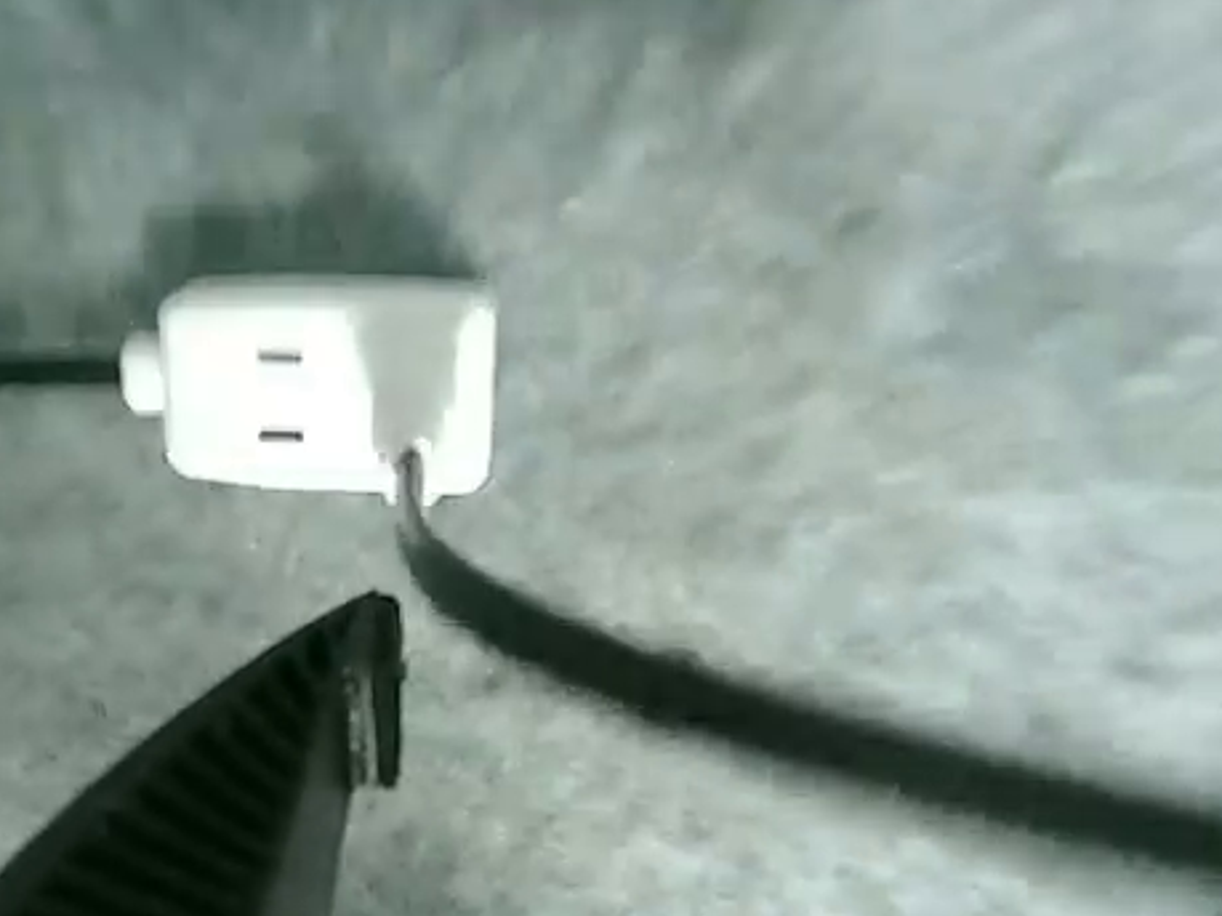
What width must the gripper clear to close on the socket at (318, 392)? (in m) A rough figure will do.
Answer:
about 0.03 meters
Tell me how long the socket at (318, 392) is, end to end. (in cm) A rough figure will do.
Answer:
about 6 centimeters
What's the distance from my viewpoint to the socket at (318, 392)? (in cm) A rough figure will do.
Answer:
about 17 centimeters
